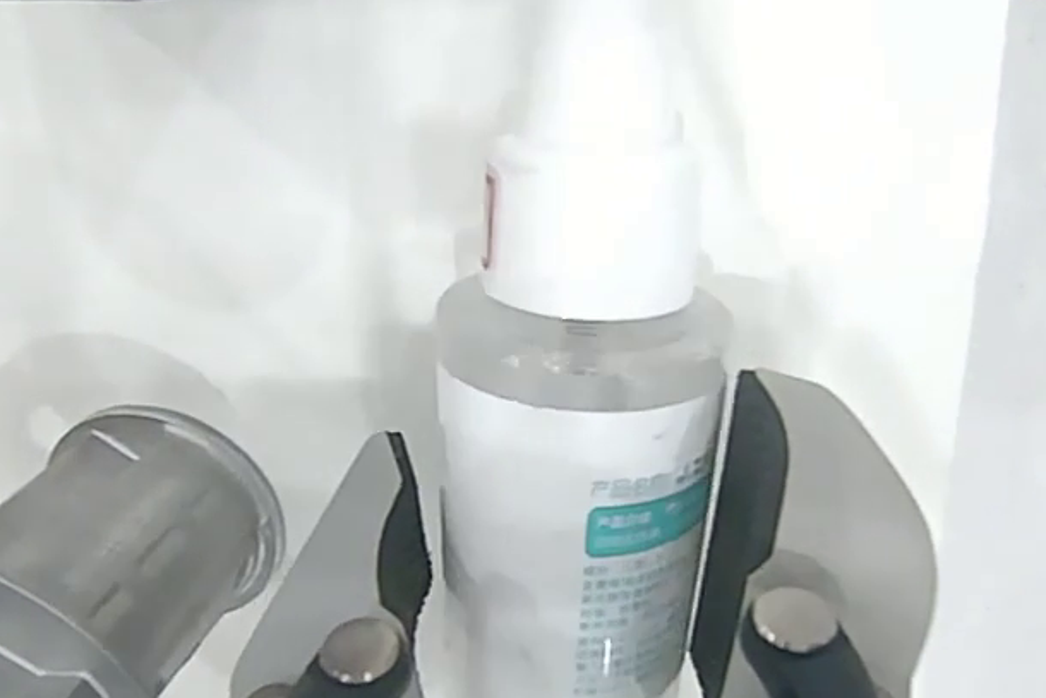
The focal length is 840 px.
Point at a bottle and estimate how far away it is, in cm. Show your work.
Location: (582, 349)
Edge pixels: (439, 390), (724, 390)
Span in pixels = 724 − 439 = 285 px
Physical span ≈ 3.4 cm
Depth = focal length × physical span / span in pixels = 840 × 3.4 / 285 = 10.0 cm
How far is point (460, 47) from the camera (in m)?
0.12
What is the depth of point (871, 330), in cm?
13.3
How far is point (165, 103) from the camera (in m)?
0.13
